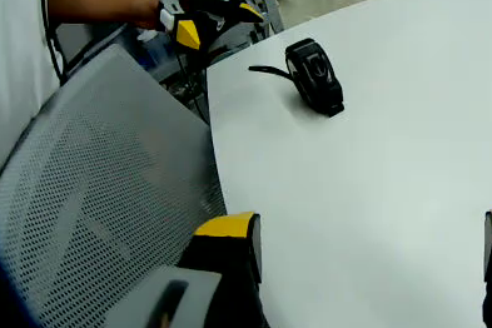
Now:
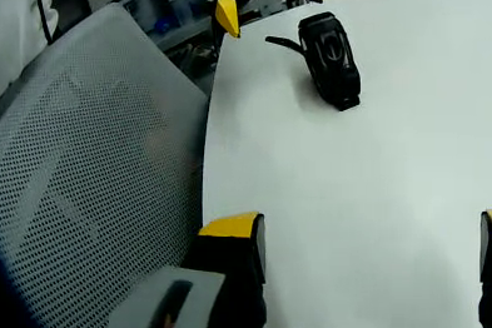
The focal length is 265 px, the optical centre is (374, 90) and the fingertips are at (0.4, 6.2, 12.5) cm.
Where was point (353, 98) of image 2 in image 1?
[339, 105]
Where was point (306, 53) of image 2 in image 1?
[293, 74]
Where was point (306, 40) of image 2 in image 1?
[293, 63]
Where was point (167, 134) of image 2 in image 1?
[176, 160]
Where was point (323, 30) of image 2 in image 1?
[308, 53]
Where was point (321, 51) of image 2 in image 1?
[308, 71]
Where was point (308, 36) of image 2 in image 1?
[296, 59]
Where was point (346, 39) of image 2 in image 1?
[327, 58]
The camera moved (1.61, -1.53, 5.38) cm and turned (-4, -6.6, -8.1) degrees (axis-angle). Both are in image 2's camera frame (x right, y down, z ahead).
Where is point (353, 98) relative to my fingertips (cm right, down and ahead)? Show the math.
Match in image 1: (339, 105)
Lens distortion: small
With the camera's turn undone = (339, 105) rotated by (4, 6.6, 8.1) degrees = (369, 84)
Disparity in x = 369 - 353 = 16 px
Pixels from centre = 369 - 374 = -5 px
Depth = (focal length · move right - pixels from centre · move ahead) / disparity = (265 · 1.61 - (-5) · 5.38) / 16 = (426.65 - (-26.9)) / 16 = 453.55 / 16 = 28.3 cm
Right of the camera = (x - centre x) · depth / focal length = (353 - 374) · 28.3 / 265 = -2.2 cm
Down from the camera = (y - centre y) · depth / focal length = (98 - 90) · 28.3 / 265 = 0.9 cm
From the fingertips = (right, down, depth) - fingertips = (-2.2, 0.9, 28.3) - (0.4, 6.2, 12.5) = (-2.6, -5.3, 15.8) cm
If I closed now, would that point be between the fingertips? no
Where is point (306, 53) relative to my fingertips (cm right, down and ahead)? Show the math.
Match in image 1: (293, 74)
Lens distortion: small
With the camera's turn undone = (293, 74) rotated by (4, 6.6, 8.1) degrees = (329, 47)
Disparity in x = 329 - 306 = 23 px
Pixels from centre = 329 - 374 = -45 px
Depth = (focal length · move right - pixels from centre · move ahead) / disparity = (265 · 1.61 - (-45) · 5.38) / 23 = (426.65 - (-242.1)) / 23 = 668.75 / 23 = 29.1 cm
Right of the camera ≈ -7.7 cm
Down from the camera ≈ -4.2 cm
From the fingertips = (right, down, depth) - fingertips = (-7.7, -4.2, 29.1) - (0.4, 6.2, 12.5) = (-8.1, -10.4, 16.6) cm
If I closed now, would that point be between the fingertips? no
